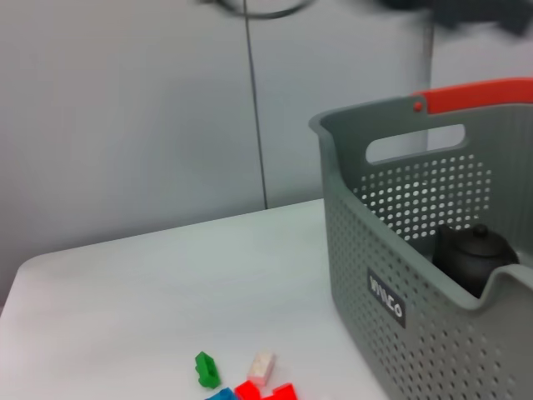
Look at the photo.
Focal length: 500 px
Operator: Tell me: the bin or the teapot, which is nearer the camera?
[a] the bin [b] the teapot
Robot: a
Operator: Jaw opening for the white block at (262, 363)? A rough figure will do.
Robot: 2cm
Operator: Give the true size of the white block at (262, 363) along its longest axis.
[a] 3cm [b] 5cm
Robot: a
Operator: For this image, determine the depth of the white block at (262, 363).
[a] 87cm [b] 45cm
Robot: b
